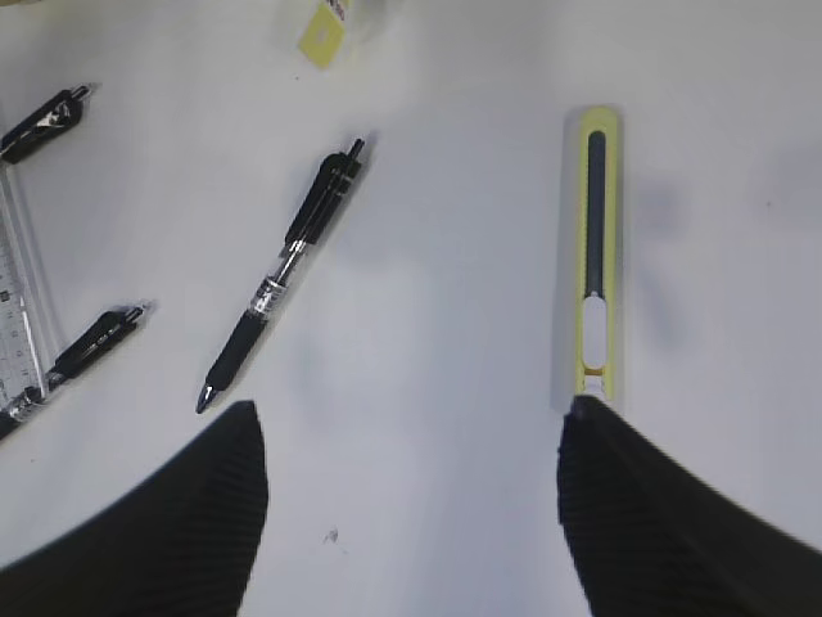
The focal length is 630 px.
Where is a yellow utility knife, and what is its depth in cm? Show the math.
Pixel: (600, 127)
Edges: (578, 253), (615, 254)
Apparent size = sqrt((615 - 578)^2 + (254 - 253)^2) = 37 px
Physical size ≈ 1.4 cm
Distance from the camera = focal length * physical size / apparent size = 630 * 1.4 / 37 = 23.8 cm
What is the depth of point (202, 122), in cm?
30.5
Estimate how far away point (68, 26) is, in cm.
32.5
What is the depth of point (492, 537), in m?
0.27
